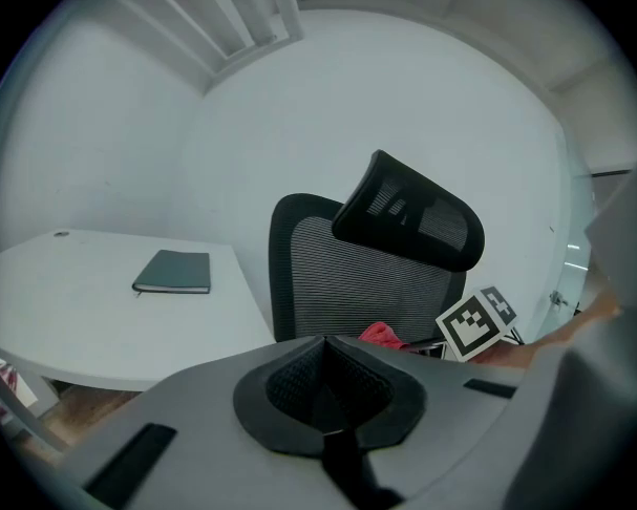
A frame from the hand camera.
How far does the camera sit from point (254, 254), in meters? About 0.667 meters.
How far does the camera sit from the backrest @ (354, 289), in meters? About 0.284 meters.
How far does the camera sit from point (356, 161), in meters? About 0.558 meters.
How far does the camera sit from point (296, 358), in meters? About 0.073 meters.
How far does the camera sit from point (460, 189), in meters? About 0.502 meters.
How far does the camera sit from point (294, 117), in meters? About 0.565 meters.
